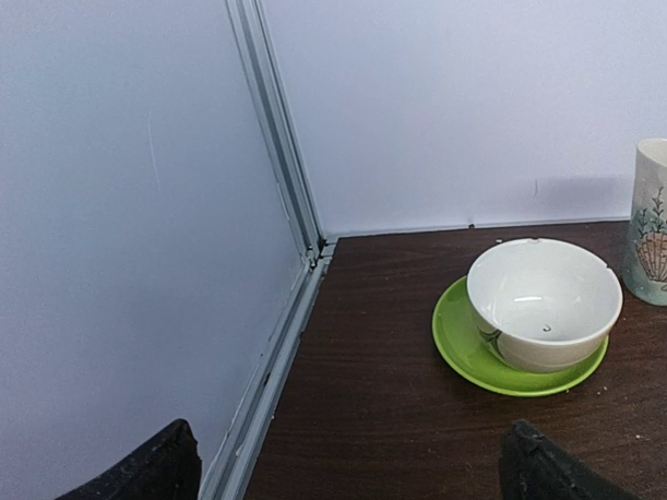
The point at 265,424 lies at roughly 268 mm from the camera.
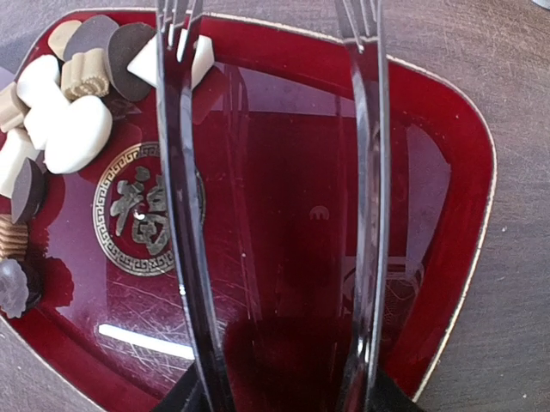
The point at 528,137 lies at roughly 99 mm from the camera.
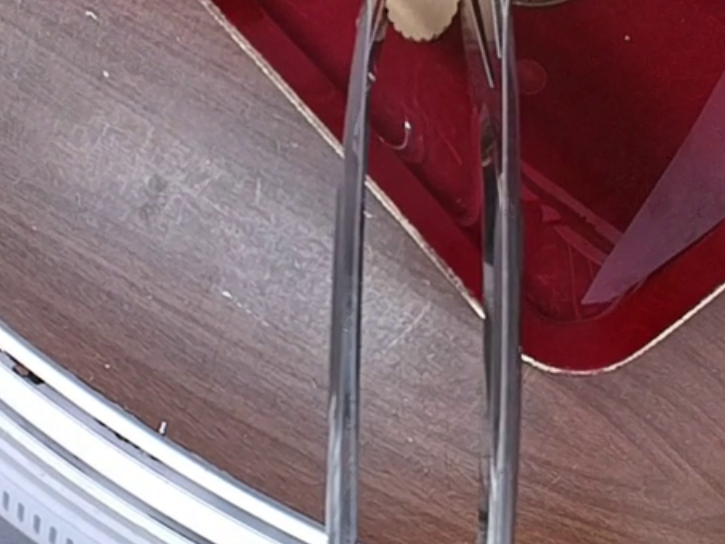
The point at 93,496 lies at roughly 222 mm from the camera.
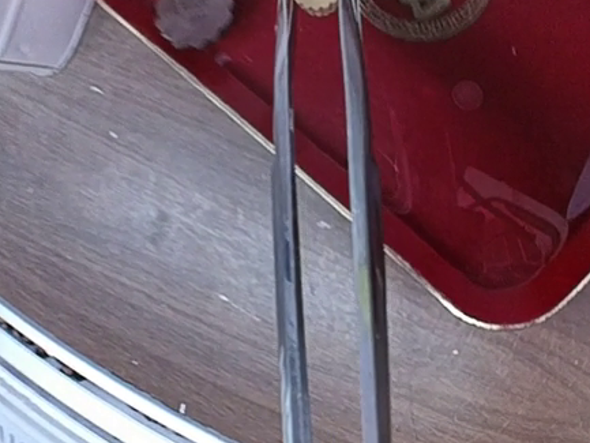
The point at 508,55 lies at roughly 149 mm from the camera.
